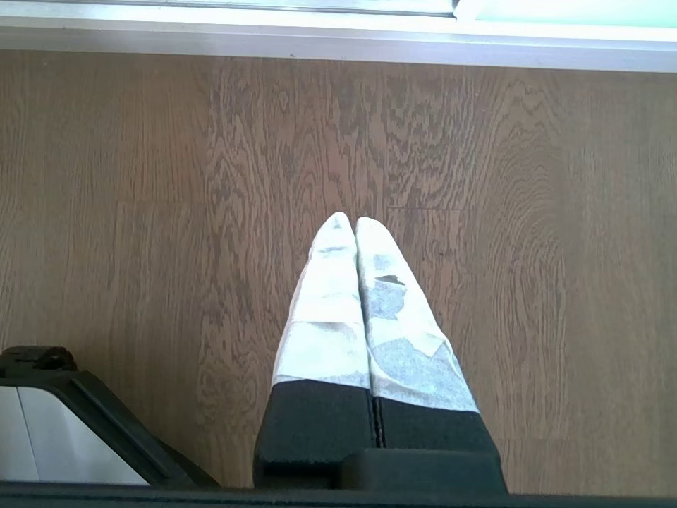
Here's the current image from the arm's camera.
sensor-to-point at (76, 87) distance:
644 millimetres
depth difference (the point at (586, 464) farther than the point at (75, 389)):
267 millimetres
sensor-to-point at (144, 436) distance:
431 millimetres
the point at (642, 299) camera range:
687 millimetres
